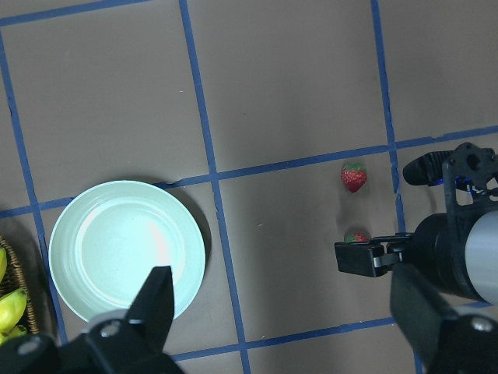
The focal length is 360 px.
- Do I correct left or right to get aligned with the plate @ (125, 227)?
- left
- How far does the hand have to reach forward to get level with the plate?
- ~0.287m
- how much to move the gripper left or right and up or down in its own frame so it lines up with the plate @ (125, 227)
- left: 0.182m, down: 0.076m
